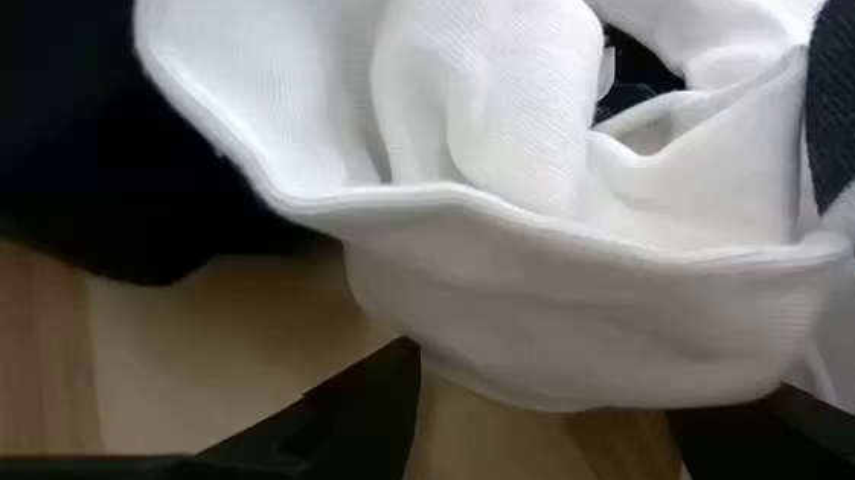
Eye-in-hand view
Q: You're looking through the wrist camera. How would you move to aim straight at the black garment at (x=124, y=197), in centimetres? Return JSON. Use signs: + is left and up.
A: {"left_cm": 7.5, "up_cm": 3.9}
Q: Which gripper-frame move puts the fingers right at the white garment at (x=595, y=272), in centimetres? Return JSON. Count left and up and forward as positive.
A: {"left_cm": -0.3, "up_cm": 3.5, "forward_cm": -3.8}
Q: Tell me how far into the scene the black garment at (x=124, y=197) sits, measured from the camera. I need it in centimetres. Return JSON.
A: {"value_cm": 8.6}
